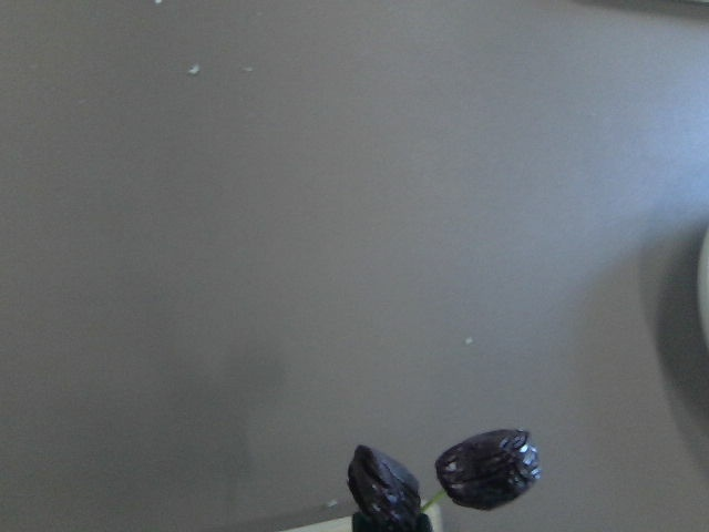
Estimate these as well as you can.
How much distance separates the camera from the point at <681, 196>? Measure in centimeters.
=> 35.4 centimeters
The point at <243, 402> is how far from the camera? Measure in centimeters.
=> 23.2 centimeters
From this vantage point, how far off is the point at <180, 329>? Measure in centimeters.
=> 23.4 centimeters
